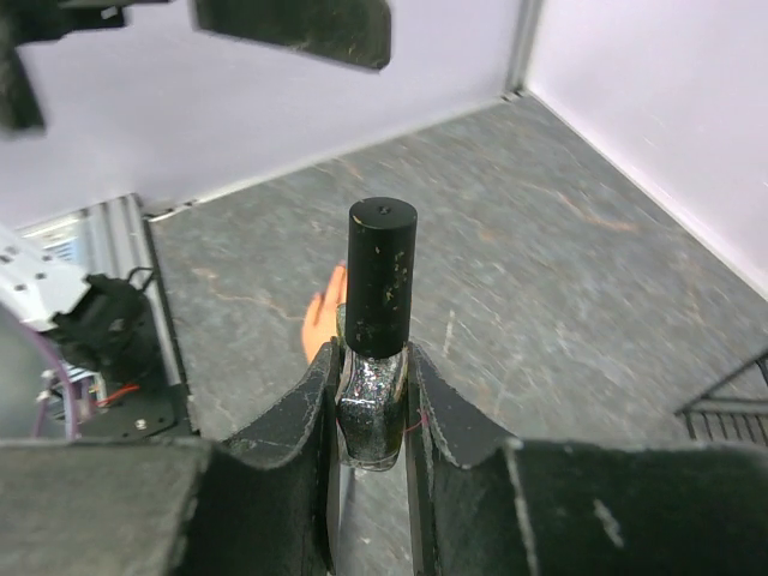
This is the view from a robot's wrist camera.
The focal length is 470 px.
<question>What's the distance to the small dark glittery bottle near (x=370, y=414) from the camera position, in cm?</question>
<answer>Roughly 11.0 centimeters.</answer>
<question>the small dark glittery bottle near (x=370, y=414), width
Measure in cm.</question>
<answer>Roughly 1.5 centimeters.</answer>
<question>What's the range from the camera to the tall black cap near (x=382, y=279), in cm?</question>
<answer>Roughly 10.0 centimeters.</answer>
